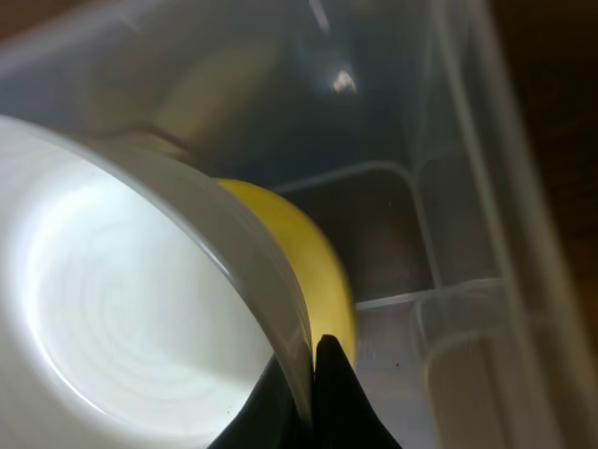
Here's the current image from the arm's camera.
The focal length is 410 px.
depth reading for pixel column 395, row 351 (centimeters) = 19.0
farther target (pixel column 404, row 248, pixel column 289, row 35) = pixel column 289, row 35
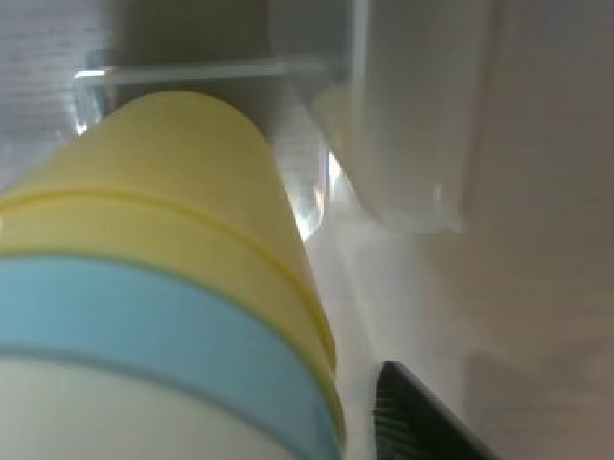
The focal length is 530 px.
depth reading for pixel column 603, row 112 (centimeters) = 18.0
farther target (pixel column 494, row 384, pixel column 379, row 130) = pixel column 494, row 384
